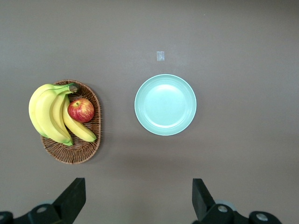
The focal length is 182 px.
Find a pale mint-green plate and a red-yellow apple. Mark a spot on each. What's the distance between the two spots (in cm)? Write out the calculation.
Pale mint-green plate: at (166, 105), depth ≈ 59.9 cm
Red-yellow apple: at (80, 110), depth ≈ 54.9 cm
Offset in the image plane ≈ 26.4 cm
Depth offset = 59.9 - 54.9 = 5.0 cm
Distance = √(offset in the image plane² + depth offset²) = √(26.4² + 5.0²) = 26.9 cm
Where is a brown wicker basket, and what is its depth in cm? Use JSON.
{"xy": [75, 151], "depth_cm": 62.8}
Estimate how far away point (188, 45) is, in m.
0.582
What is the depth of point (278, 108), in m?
0.590
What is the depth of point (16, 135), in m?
0.639
